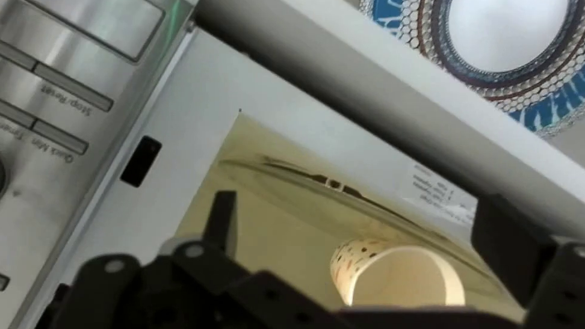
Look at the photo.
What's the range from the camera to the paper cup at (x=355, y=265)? Around 14.1 inches.
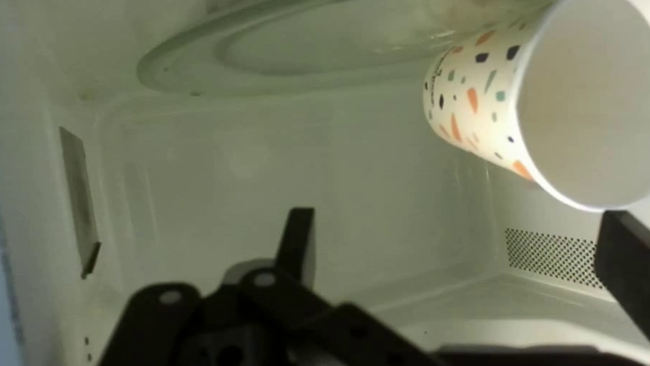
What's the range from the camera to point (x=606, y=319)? Around 14.1 inches.
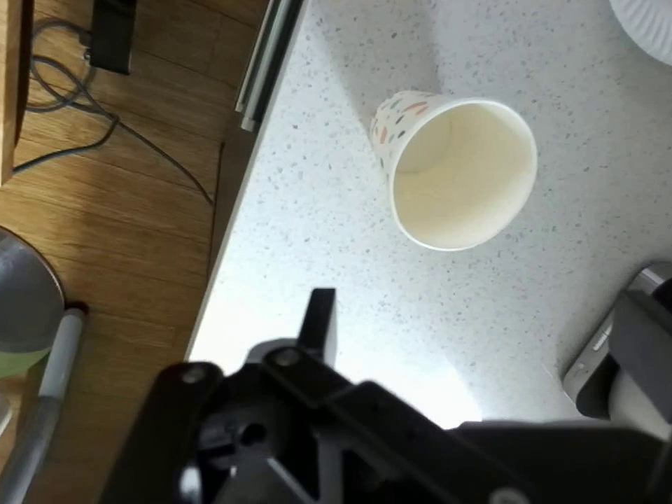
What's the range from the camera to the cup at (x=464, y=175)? Around 13.5 inches.
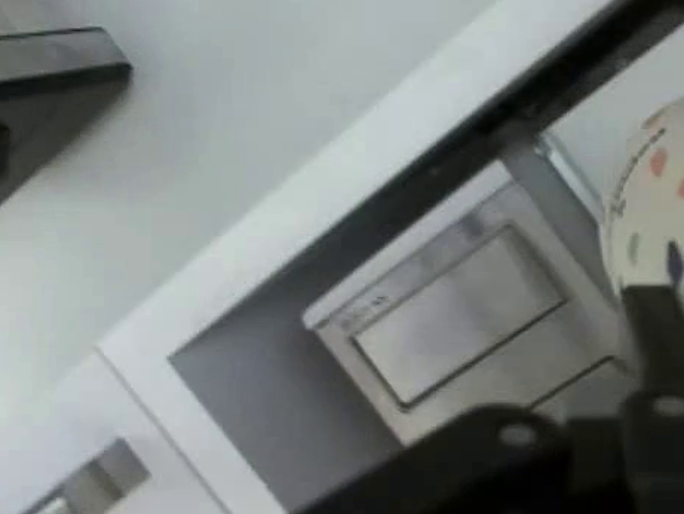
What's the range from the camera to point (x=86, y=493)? Around 16.2 inches.
